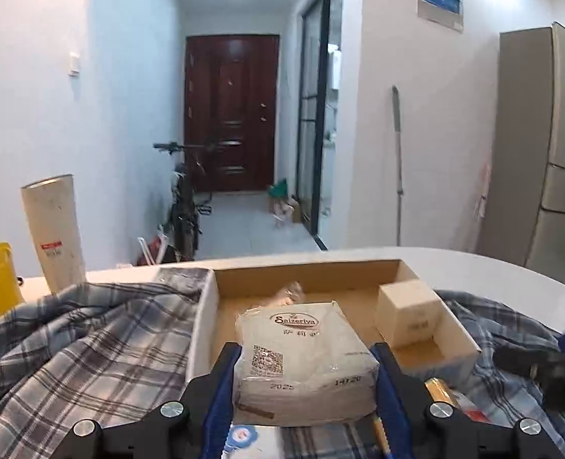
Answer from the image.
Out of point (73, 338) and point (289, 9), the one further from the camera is point (289, 9).
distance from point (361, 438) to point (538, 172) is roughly 173 cm
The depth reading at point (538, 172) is 123 cm.
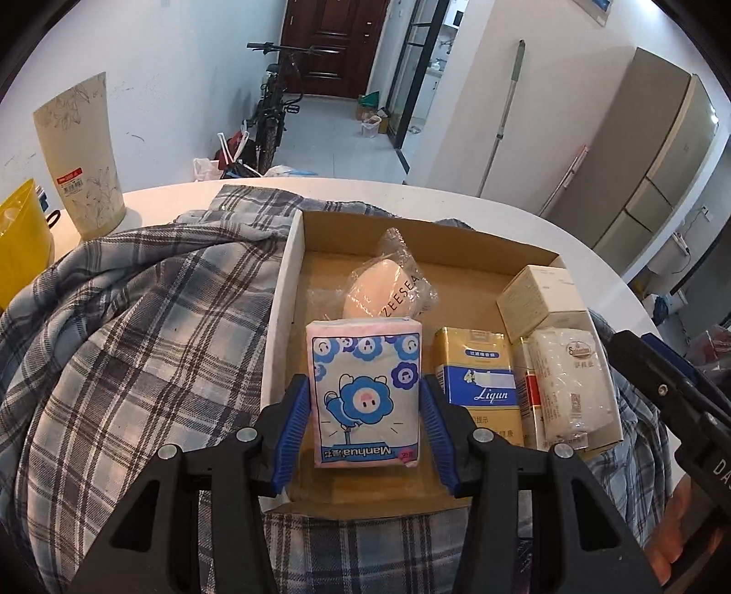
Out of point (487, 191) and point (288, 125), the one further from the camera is point (288, 125).
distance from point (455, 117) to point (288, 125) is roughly 177 cm
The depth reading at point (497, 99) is 93 cm.
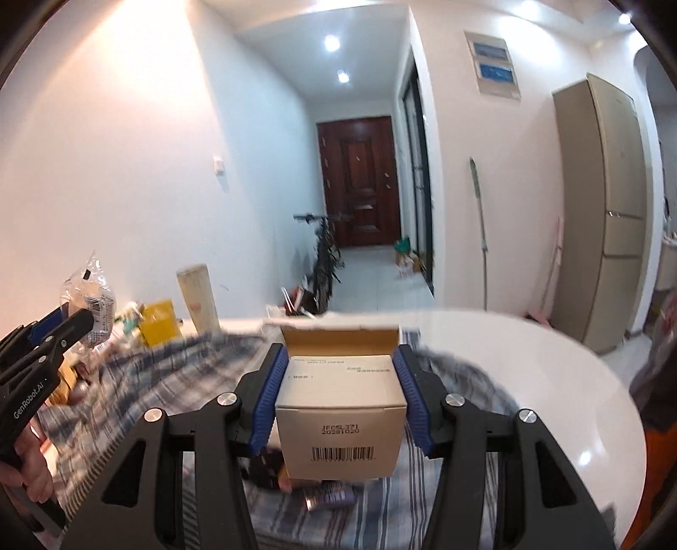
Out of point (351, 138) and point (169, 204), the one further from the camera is point (351, 138).
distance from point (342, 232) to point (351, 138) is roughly 159 cm
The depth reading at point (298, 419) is 8 cm.
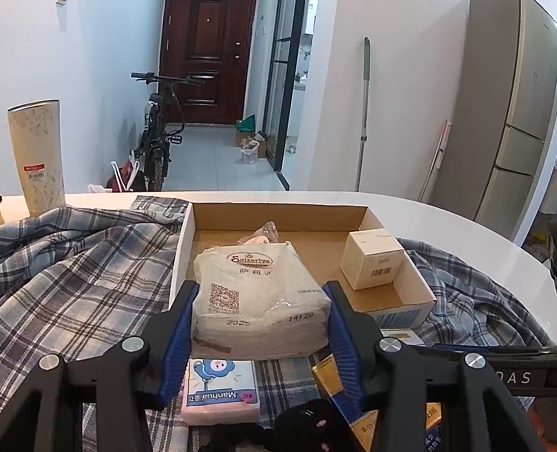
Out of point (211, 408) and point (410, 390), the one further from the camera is point (211, 408).
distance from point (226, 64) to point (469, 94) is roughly 313 cm
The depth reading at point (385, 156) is 165 cm.
